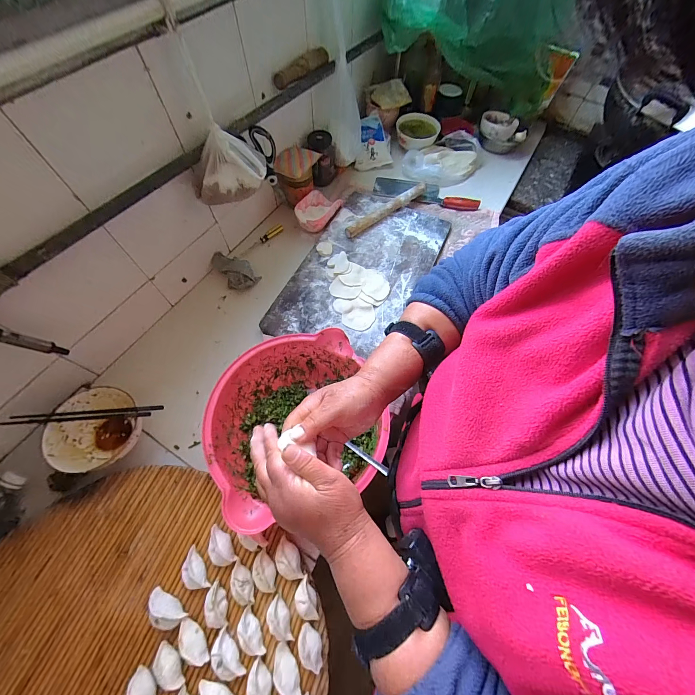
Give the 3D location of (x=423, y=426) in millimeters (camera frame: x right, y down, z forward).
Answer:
(77, 80, 305)

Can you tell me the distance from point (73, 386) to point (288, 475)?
0.545m

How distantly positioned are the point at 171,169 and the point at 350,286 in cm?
38.7

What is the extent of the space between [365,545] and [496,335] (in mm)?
220

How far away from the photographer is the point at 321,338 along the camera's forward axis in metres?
0.561

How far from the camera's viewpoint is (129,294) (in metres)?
0.587

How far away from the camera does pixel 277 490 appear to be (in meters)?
0.286

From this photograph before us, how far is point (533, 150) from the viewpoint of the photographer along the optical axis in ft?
3.424

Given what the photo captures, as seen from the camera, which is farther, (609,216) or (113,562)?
(113,562)

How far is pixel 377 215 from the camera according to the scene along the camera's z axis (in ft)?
2.620

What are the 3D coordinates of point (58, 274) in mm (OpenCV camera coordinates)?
(-471, -119, 491)

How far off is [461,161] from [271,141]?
0.643 meters

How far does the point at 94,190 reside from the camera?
1.888ft

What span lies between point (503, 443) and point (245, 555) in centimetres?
42.7

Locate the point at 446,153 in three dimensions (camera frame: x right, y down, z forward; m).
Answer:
(0.319, -0.626, 0.974)

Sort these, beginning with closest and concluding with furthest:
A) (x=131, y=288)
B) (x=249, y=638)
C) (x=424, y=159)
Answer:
(x=249, y=638) → (x=131, y=288) → (x=424, y=159)

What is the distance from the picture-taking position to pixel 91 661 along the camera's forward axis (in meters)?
0.400

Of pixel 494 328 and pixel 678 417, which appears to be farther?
pixel 494 328

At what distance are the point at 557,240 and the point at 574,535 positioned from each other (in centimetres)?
20.3

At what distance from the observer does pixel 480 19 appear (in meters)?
0.913

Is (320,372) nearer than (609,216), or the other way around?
(609,216)

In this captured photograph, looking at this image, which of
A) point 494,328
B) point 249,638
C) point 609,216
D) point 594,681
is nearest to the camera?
point 594,681

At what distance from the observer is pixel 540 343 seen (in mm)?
226
